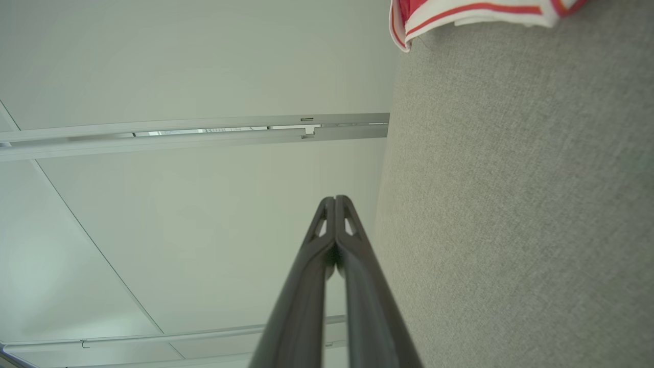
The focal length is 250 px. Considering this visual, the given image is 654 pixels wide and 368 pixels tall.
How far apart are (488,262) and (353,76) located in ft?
1.727

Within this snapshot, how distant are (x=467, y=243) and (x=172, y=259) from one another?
36.49 inches

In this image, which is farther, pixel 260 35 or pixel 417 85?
pixel 260 35

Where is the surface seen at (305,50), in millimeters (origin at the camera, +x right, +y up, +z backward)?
(-45, 295, -553)

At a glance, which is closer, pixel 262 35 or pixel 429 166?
pixel 429 166

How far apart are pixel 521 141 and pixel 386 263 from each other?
0.299 metres

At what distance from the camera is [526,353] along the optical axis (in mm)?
153

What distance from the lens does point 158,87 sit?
548 millimetres

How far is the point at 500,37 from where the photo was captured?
157mm

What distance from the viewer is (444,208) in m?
0.229

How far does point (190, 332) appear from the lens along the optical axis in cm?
109.2

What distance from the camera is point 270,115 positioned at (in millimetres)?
617

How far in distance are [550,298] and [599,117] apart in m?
0.098

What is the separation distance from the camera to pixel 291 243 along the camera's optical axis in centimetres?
85.2

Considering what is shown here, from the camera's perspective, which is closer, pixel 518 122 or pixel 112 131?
pixel 518 122

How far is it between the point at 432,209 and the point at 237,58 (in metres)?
0.512

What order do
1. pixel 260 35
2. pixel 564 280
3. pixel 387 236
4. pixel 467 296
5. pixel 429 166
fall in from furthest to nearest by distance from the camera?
pixel 260 35 → pixel 387 236 → pixel 429 166 → pixel 467 296 → pixel 564 280

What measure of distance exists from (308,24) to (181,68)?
291 millimetres

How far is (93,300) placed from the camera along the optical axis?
898 millimetres

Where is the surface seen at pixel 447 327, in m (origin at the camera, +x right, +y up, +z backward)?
(0.118, -0.141, -0.240)

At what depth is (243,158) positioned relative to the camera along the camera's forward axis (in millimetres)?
667

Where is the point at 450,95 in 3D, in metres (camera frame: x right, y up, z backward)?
(0.106, 0.075, -0.212)

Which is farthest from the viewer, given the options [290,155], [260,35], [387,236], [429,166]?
[290,155]
